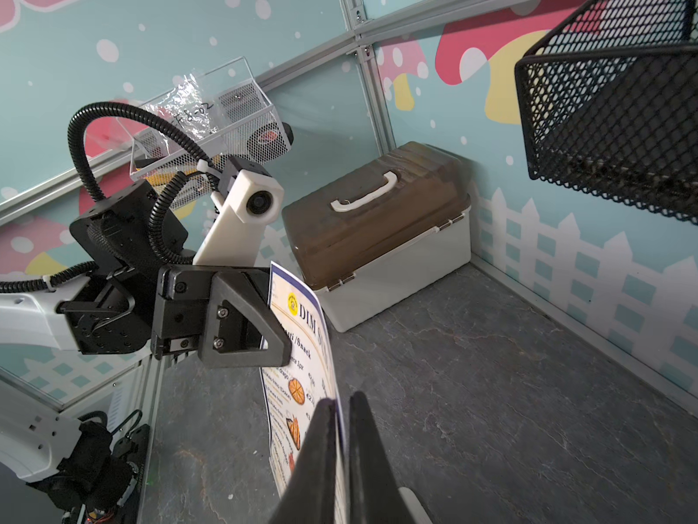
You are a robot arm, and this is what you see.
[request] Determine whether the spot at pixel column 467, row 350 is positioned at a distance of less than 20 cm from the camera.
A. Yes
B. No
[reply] B. No
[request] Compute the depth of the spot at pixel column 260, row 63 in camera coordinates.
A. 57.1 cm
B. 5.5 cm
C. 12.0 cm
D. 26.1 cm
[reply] A. 57.1 cm
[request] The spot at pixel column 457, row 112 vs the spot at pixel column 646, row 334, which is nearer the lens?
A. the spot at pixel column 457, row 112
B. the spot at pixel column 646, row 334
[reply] B. the spot at pixel column 646, row 334
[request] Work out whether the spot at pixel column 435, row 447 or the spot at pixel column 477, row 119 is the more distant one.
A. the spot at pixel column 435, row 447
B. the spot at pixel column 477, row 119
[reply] B. the spot at pixel column 477, row 119
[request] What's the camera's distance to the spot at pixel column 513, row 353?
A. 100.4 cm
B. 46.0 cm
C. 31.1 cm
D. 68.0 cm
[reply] B. 46.0 cm
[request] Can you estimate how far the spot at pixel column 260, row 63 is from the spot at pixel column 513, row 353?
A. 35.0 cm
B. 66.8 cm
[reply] B. 66.8 cm
